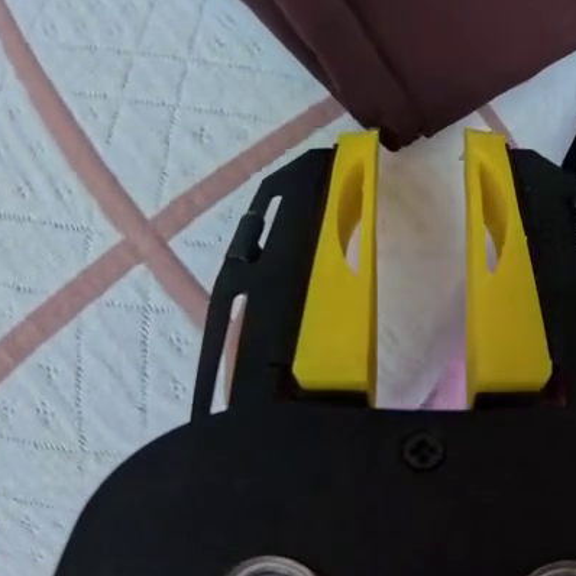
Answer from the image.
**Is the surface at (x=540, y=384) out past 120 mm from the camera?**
no

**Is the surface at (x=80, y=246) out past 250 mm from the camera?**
no

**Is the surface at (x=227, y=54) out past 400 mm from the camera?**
no

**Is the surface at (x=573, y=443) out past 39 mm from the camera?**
yes

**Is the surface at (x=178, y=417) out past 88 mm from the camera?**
yes

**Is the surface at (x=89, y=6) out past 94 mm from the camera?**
yes

